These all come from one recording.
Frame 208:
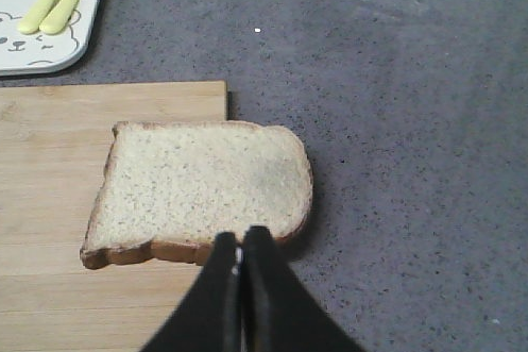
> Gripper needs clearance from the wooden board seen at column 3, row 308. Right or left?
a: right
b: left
a
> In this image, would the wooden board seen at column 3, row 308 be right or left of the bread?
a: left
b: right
a
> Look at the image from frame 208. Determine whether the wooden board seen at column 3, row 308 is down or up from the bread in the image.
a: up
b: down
b
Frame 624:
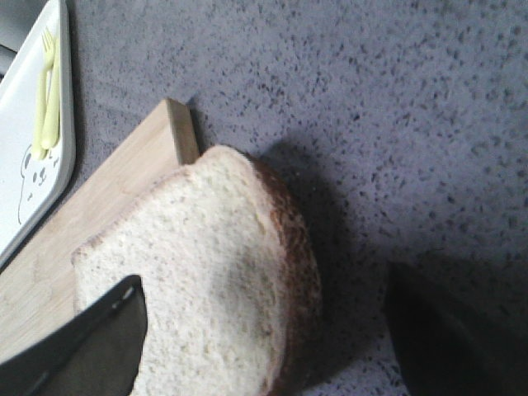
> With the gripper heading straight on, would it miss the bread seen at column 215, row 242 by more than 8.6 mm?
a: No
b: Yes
b
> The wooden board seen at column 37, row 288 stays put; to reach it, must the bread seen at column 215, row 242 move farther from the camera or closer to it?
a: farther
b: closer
a
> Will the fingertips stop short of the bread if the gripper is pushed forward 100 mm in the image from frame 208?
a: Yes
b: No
a
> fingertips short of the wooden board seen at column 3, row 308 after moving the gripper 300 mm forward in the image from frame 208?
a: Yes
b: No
b
